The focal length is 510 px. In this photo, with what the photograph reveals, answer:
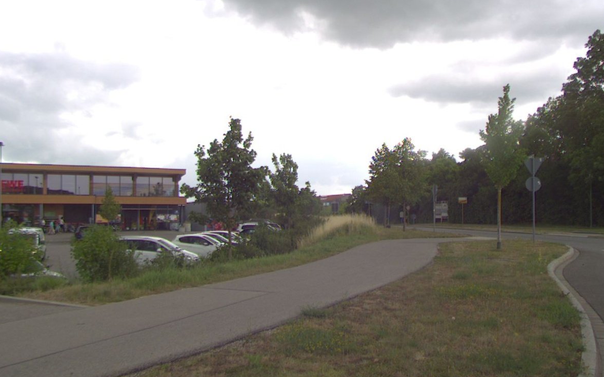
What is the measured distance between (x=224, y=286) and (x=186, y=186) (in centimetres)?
1115

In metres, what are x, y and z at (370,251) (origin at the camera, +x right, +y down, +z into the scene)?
(2.19, 1.94, 16.16)

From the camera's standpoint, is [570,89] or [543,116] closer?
[570,89]

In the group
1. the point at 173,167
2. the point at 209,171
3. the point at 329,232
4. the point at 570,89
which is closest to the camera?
the point at 209,171

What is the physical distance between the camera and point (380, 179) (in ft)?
129

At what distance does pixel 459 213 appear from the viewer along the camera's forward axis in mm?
67316

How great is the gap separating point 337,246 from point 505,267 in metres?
7.47

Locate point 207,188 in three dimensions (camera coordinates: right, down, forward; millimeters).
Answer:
(-3816, -1, 20700)

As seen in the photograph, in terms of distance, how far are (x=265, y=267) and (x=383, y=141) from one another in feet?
98.3

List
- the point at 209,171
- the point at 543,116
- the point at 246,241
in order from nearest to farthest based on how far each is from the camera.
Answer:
the point at 209,171 < the point at 246,241 < the point at 543,116

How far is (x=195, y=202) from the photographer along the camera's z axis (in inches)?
784

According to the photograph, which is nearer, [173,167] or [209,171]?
[209,171]

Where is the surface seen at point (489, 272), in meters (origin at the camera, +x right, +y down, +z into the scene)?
(3.79, 1.63, 10.18)

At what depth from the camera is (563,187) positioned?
45.9m

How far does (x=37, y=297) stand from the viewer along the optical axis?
835 centimetres

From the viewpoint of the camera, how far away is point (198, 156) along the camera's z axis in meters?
20.8

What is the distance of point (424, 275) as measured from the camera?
32.2 ft

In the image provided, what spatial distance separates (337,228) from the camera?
2683 centimetres

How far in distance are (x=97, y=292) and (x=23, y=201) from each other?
183 feet

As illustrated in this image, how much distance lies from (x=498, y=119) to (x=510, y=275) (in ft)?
28.4

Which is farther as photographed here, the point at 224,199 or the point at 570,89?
the point at 570,89

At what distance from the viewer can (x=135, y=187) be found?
2752 inches

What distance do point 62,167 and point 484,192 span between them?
169 ft
